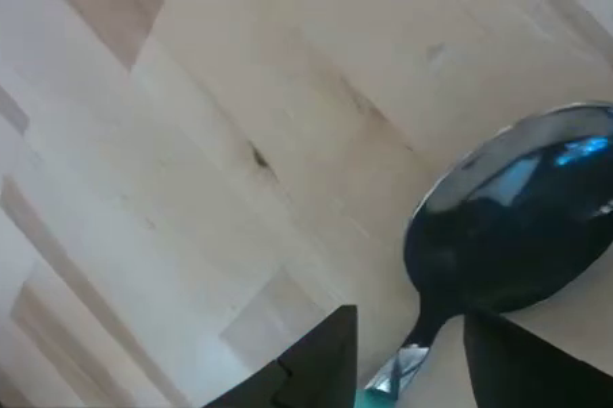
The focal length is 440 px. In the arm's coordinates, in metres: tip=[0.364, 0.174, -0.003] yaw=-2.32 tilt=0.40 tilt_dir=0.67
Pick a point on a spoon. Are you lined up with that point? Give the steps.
Spoon: at (531, 203)
Spot straight below the gripper: (414, 319)
Gap right in the picture ≈ 0.025 m
Gap up in the picture ≈ 0.032 m
Picture right, in the arm's axes = (cos(yaw), sin(yaw)) = (cos(-2.32), sin(-2.32)) = (-0.681, -0.732)
Picture up, in the arm's axes = (-sin(yaw), cos(yaw)) = (0.732, -0.681)
Move = gap right × picture right + gap up × picture up = 0.025 × (-0.681, -0.732) + 0.032 × (0.732, -0.681) = (0.006, -0.040) m
New position = tip + move = (0.364, 0.174) + (0.006, -0.040) = (0.370, 0.134) m
Length of the move = √(0.006² + (-0.040)²) = 0.040 m
Lined up (within 0.02 m)? 0.040 ≥ 0.02, so no
